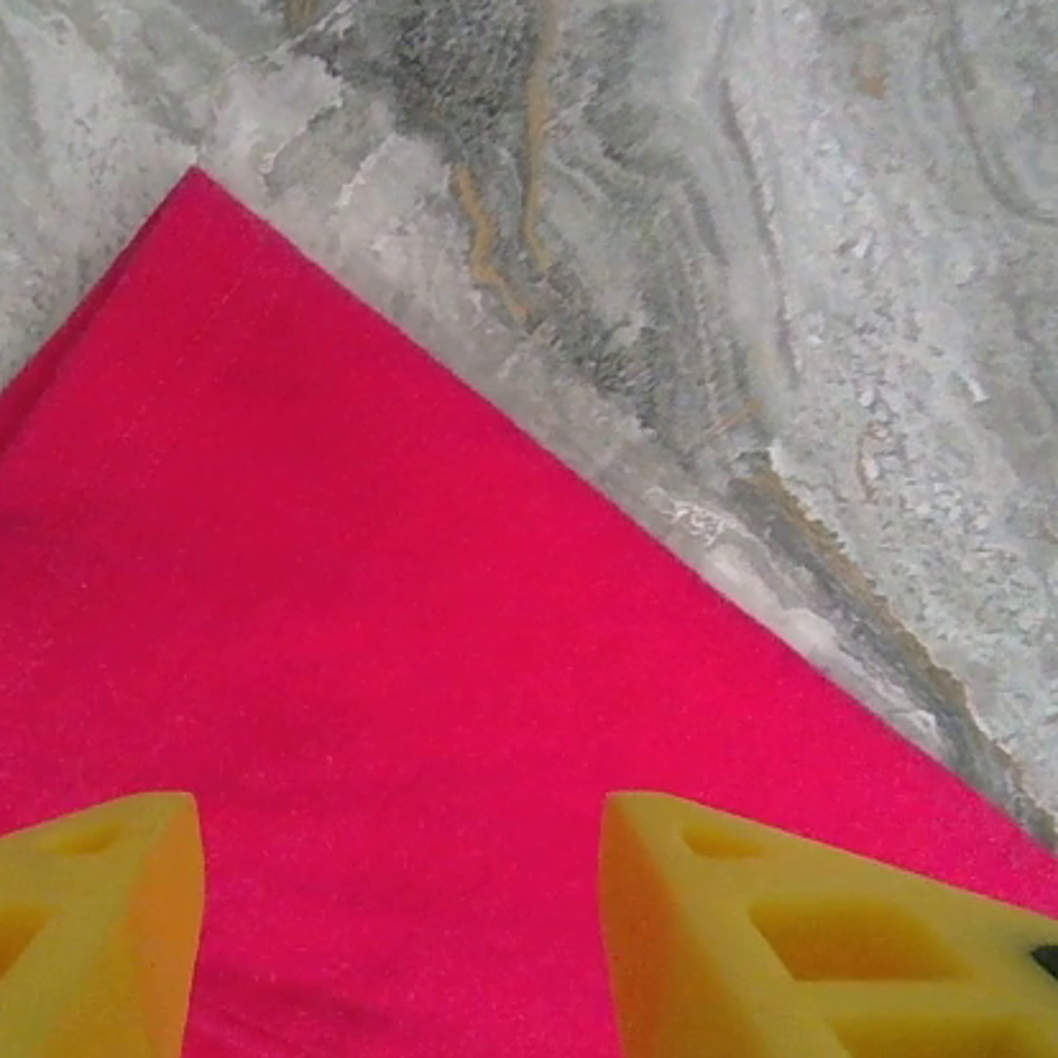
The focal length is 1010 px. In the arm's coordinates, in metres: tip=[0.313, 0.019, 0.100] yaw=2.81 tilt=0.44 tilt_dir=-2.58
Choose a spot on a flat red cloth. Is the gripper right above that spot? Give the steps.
Flat red cloth: pixel (323, 675)
Going straight down, the gripper lands at: (268, 631)
Offset right in the image ≈ 0.009 m
Offset up in the image ≈ -0.008 m
Image right, in the arm's axes = (cos(yaw), sin(yaw)) = (cos(2.81), sin(2.81)) = (-0.946, 0.326)
Image up, in the arm's axes = (-sin(yaw), cos(yaw)) = (-0.326, -0.946)
Move = offset right × image right + offset up × image up = 0.009 × (-0.946, 0.326) + (-0.008) × (-0.326, -0.946) = (-0.006, 0.011) m
Target = tip + move = (0.313, 0.019) + (-0.006, 0.011) = (0.307, 0.030) m
Length of the move = √((-0.006)² + 0.011²) = 0.013 m
Lined up (within 0.02 m)? 0.013 < 0.02, so yes
